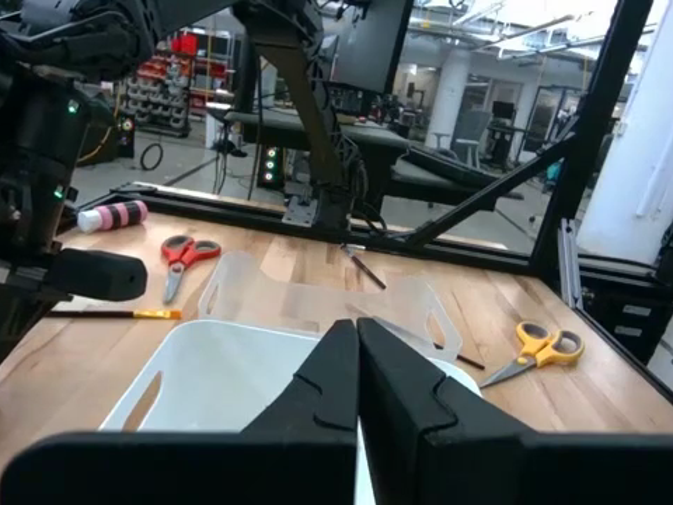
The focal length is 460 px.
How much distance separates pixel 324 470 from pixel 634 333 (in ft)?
2.990

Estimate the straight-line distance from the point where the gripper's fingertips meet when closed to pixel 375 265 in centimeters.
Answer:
59.3

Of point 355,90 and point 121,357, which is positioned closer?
point 121,357

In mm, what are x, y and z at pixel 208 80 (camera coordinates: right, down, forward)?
(-1158, -1544, 4039)

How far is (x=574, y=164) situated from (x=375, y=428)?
74.0 cm

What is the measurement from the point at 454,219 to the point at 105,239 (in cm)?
53.4

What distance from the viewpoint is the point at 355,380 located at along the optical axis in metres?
0.074

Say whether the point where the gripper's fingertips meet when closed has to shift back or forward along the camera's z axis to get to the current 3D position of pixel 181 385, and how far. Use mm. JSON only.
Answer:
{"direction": "forward", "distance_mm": 186}

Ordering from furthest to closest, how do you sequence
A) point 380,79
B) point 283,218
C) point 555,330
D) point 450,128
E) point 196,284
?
point 450,128
point 380,79
point 283,218
point 555,330
point 196,284

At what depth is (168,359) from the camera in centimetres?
28.3

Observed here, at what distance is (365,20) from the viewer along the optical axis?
1099mm

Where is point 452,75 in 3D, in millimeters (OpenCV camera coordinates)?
(1023, -1577, 4096)

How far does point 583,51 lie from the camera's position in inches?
153.04

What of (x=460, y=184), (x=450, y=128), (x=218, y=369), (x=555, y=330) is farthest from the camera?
(x=450, y=128)

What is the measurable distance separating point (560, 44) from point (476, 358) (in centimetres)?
428.1

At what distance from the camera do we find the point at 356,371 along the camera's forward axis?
0.256ft

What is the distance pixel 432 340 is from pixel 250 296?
0.209 m

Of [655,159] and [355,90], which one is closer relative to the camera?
[355,90]

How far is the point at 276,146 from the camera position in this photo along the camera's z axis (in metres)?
1.112

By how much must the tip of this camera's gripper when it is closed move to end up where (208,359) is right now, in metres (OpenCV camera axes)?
(-0.096, 0.056, 0.208)

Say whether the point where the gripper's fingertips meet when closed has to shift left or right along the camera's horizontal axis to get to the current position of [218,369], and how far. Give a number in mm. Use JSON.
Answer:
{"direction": "left", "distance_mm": 91}

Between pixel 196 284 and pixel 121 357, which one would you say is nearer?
pixel 121 357

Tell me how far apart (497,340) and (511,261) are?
0.281 m

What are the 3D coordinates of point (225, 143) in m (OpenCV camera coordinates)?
(-0.306, -0.297, 1.232)

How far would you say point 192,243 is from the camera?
627 millimetres

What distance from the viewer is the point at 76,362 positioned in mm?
358

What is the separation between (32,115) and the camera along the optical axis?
0.274 m
